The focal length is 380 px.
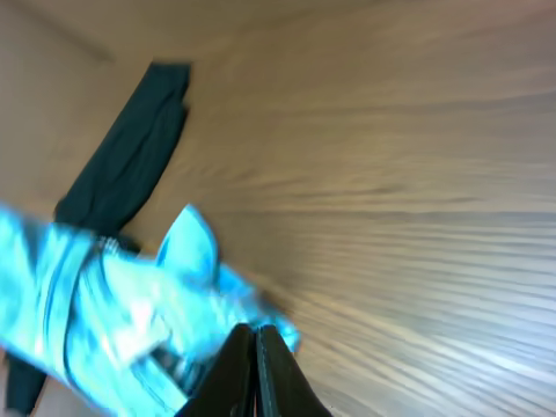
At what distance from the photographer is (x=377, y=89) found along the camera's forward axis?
422mm

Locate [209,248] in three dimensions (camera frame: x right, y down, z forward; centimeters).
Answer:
(-8.4, 4.9, 45.3)

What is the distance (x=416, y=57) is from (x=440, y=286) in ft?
0.809

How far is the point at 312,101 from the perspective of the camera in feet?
1.539

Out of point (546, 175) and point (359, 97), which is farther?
point (359, 97)

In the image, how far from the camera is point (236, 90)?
561mm

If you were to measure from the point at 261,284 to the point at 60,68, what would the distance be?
79.3cm

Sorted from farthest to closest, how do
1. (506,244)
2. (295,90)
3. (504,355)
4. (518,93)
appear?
(295,90) → (518,93) → (506,244) → (504,355)

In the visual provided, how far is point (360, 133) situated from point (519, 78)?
0.146 metres

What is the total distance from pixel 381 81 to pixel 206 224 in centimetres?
27.1

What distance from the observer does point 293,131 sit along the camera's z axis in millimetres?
467

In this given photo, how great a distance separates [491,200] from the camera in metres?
0.318

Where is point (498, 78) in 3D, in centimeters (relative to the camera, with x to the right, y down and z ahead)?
(20.1, -12.0, 35.5)

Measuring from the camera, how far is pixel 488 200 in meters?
0.320

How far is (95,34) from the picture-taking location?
78.7 cm

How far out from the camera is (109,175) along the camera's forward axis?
0.647 metres

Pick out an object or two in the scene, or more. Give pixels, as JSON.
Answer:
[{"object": "shirt", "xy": [108, 313]}]

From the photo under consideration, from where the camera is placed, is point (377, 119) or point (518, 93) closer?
point (518, 93)
